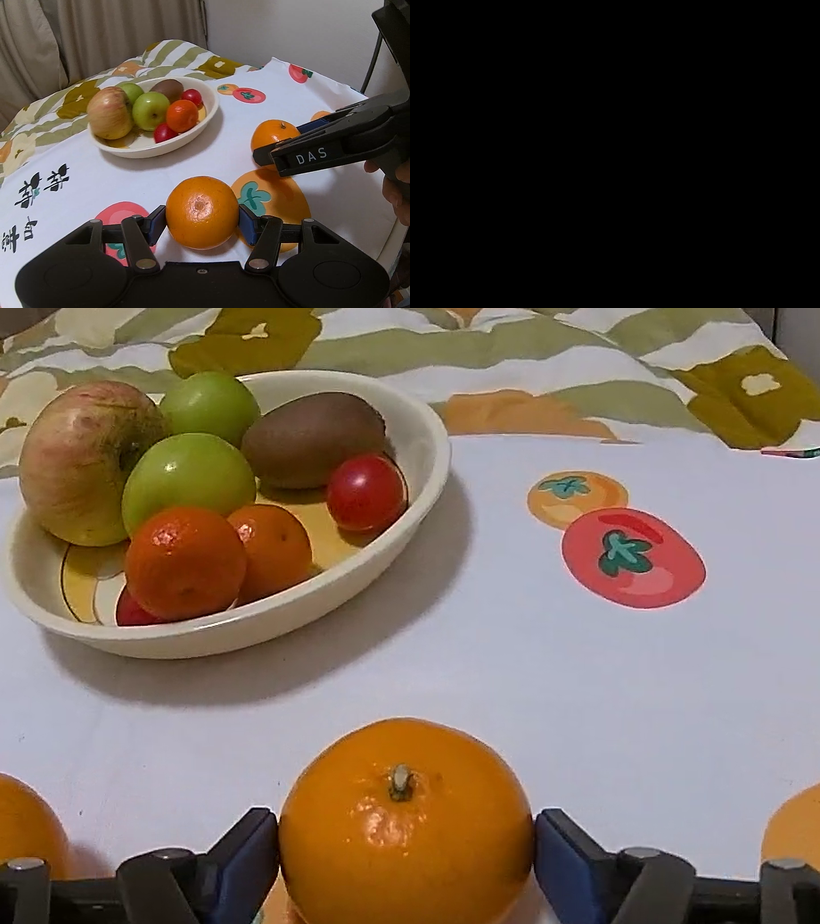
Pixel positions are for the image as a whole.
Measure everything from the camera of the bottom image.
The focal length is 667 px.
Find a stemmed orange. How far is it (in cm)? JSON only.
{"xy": [404, 842], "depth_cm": 11.8}
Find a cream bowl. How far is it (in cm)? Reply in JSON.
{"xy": [390, 550], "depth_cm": 23.1}
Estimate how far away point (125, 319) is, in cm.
104.9
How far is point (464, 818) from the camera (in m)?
0.122
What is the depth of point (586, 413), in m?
0.645
